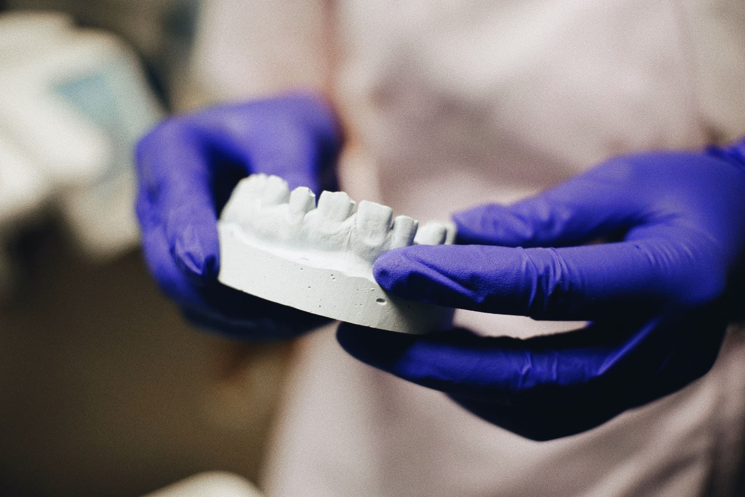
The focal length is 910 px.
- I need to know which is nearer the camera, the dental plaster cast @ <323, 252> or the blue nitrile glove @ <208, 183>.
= dental plaster cast
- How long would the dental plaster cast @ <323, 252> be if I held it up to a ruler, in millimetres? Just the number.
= 58
